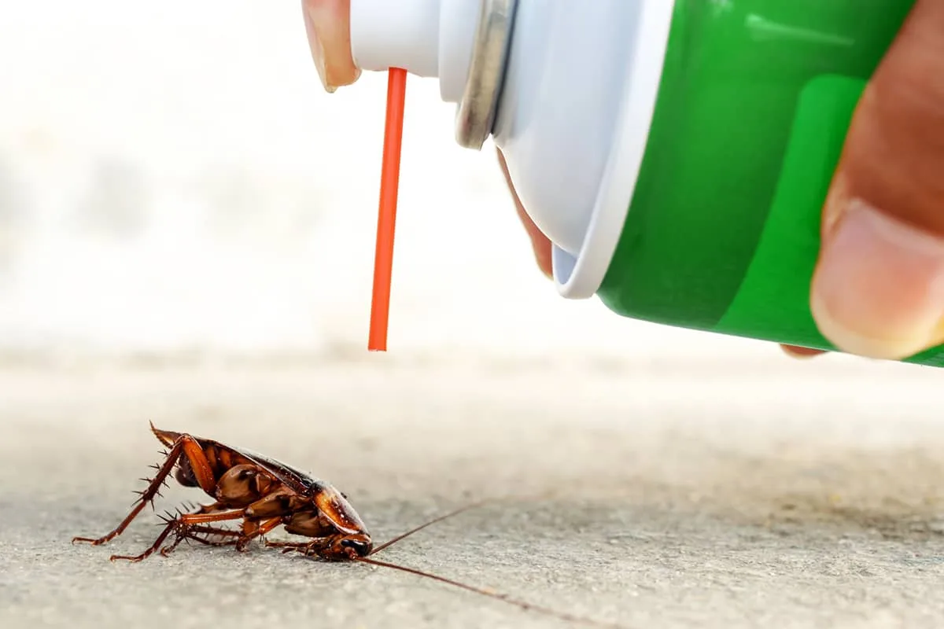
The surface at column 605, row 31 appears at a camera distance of 7.3 in.
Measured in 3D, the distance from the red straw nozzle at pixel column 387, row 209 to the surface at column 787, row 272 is 2.5 in.
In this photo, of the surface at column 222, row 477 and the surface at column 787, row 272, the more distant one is the surface at column 222, row 477.
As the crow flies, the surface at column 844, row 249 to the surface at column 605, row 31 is 1.8 in.
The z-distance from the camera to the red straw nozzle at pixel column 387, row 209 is 8.3 in.
